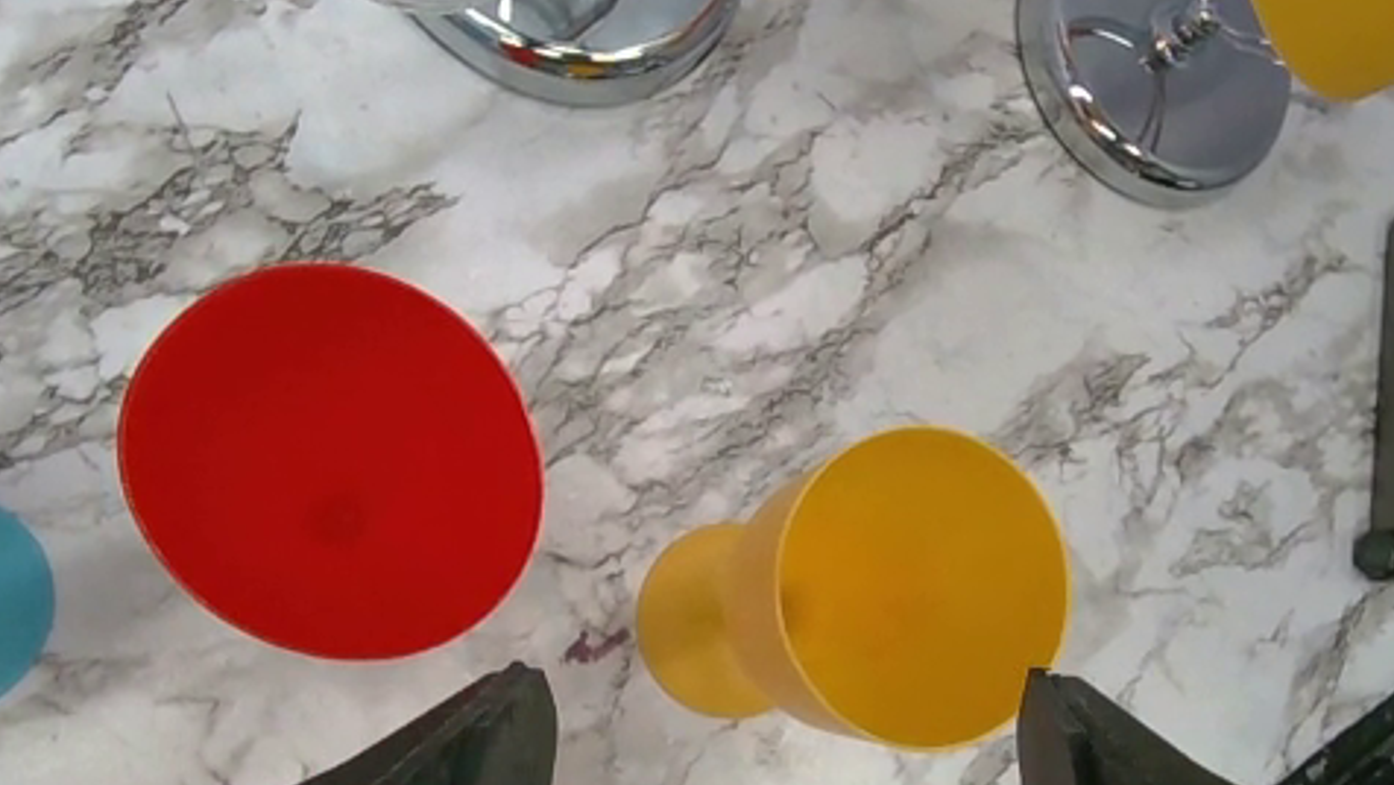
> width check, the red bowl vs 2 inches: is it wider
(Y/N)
Y
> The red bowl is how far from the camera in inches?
9.9
